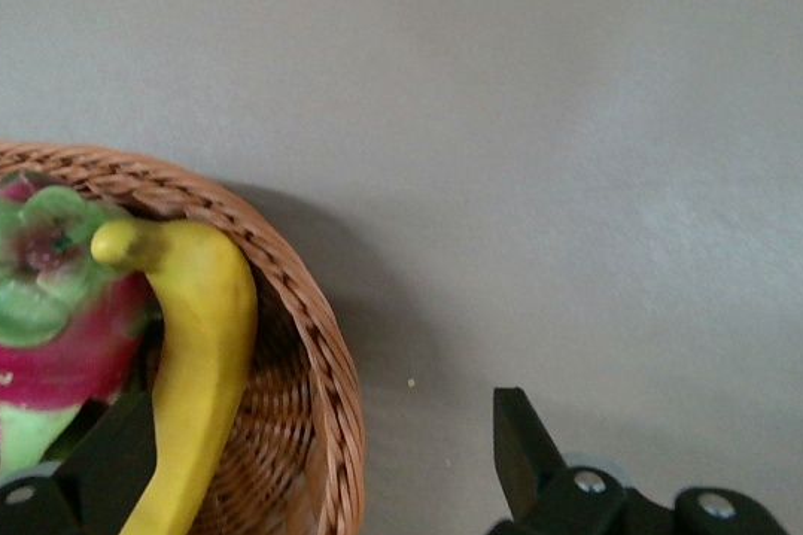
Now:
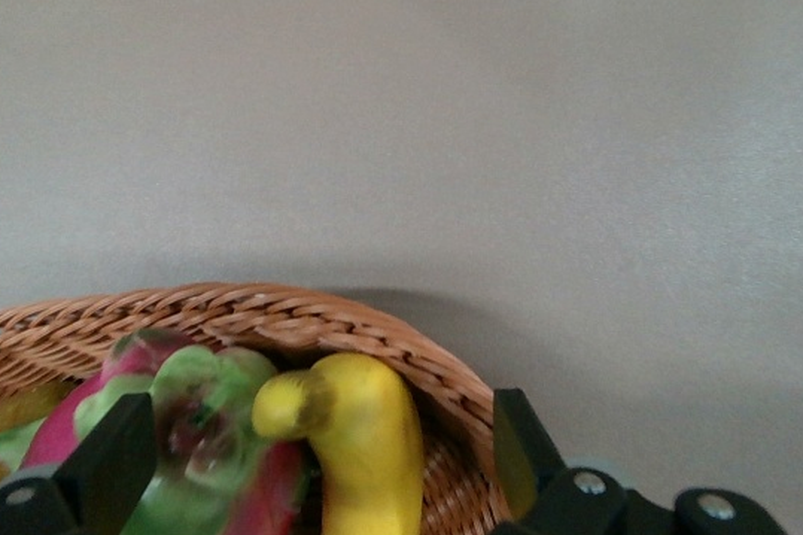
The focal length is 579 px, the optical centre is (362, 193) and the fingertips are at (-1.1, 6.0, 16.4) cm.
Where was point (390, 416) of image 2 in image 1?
[220, 274]
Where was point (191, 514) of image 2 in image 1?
[35, 314]
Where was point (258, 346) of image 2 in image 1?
[135, 209]
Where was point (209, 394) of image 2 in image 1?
[71, 228]
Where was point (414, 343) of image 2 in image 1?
[257, 225]
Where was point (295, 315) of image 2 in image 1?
[165, 185]
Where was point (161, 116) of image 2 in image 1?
out of view
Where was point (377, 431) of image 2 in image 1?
[205, 282]
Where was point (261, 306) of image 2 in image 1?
[139, 173]
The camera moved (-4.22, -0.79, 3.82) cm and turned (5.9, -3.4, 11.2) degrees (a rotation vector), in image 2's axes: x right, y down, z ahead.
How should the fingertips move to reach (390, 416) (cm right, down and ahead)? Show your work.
Same point in image 1: (220, 274)
Lens distortion: small
Corrected for the turn = (220, 274) rotated by (-5.9, 3.4, -11.2) degrees = (277, 357)
Parallax in x = 277 - 390 = -113 px
Pixels from centre = 277 - 362 = -85 px
Depth = (focal length * move right - pixels from centre * move ahead) / parallax = (579 * (-4.22) - (-85) * 3.82) / (-113) = (-2443.38 - (-324.7)) / (-113) = -2118.68 / (-113) = 18.7 cm
Right of the camera = (x - centre x) * depth / focal length = (390 - 362) * 18.7 / 579 = 0.9 cm
Down from the camera = (y - centre y) * depth / focal length = (416 - 193) * 18.7 / 579 = 7.2 cm
Offset = (right, down, depth) - fingertips = (0.9, 7.2, 18.7) - (-1.1, 6.0, 16.4) = (2.0, 1.2, 2.3) cm
Would the fingertips close on that exact spot? no
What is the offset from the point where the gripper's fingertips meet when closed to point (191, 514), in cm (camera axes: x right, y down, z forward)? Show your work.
Same point in image 1: (35, 314)
Lens distortion: small
Corrected for the turn = (35, 314) rotated by (-5.9, 3.4, -11.2) degrees = (104, 432)
Parallax in x = 104 - 191 = -87 px
Pixels from centre = 104 - 362 = -258 px
Depth = (focal length * move right - pixels from centre * move ahead) / parallax = (579 * (-4.22) - (-258) * 3.82) / (-87) = (-2443.38 - (-985.56)) / (-87) = -1457.82 / (-87) = 16.8 cm
Right of the camera ~ -5.0 cm
Down from the camera ~ 9.5 cm
Offset = (right, down, depth) - fingertips = (-5.0, 9.5, 16.8) - (-1.1, 6.0, 16.4) = (-3.9, 3.5, 0.4) cm
Would the fingertips close on that exact spot? no
